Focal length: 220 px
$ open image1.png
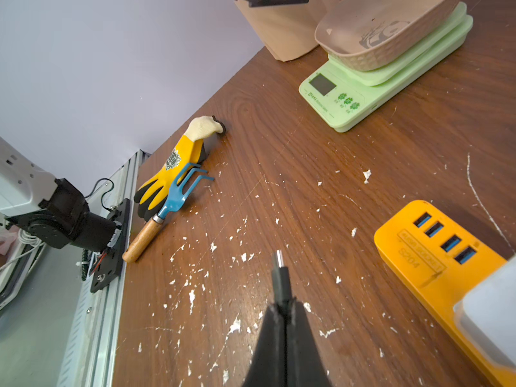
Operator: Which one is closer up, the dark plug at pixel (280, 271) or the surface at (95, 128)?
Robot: I'd say the dark plug at pixel (280, 271).
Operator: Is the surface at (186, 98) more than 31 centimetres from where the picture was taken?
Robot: Yes.
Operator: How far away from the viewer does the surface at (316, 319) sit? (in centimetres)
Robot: Close to 18 centimetres.
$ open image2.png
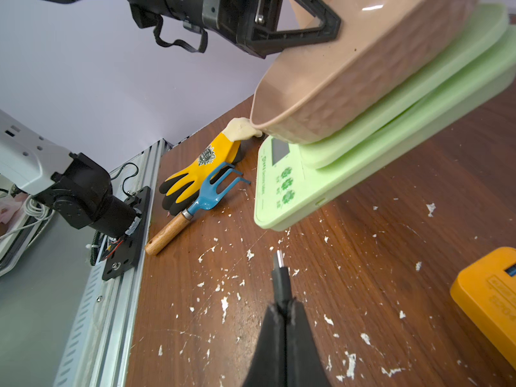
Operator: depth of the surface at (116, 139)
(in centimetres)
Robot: Maybe 70 centimetres.
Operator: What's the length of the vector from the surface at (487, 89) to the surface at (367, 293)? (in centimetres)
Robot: The distance is about 17 centimetres.
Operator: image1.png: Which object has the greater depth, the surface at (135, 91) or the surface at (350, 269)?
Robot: The surface at (135, 91) is further.
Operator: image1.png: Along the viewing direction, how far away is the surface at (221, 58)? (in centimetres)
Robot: About 62 centimetres from the camera.
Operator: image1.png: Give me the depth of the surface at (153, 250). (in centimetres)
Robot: 40 centimetres from the camera.
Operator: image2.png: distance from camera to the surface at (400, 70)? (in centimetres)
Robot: The surface at (400, 70) sits about 10 centimetres away.
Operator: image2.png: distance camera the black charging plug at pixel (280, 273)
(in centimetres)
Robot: Maybe 9 centimetres.
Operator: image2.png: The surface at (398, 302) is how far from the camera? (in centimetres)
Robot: Its depth is about 18 centimetres.
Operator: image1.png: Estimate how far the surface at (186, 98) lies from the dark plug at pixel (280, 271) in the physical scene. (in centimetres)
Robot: It's about 68 centimetres.
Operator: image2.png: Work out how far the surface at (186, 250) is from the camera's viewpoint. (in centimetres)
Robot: 36 centimetres or so.
